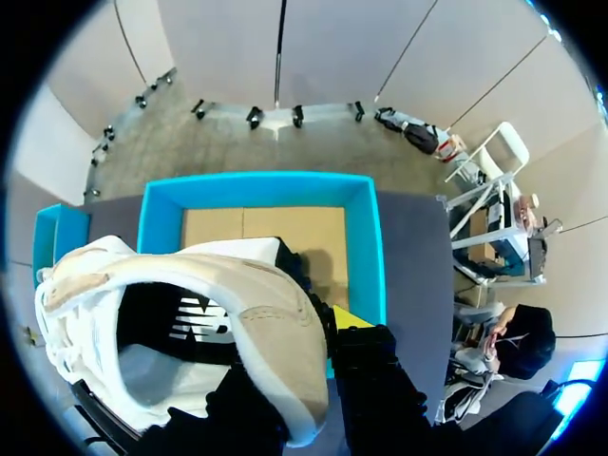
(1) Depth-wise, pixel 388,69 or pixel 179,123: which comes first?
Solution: Pixel 388,69
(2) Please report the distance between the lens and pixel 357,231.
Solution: Approximately 35.3 centimeters
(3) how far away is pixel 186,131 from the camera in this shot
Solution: Approximately 119.9 centimeters
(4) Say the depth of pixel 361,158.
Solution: Approximately 137.9 centimeters
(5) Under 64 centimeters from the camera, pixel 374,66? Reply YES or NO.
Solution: NO
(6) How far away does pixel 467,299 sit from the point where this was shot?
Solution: Approximately 131.9 centimeters
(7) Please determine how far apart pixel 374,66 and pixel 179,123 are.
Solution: Approximately 159.4 centimeters
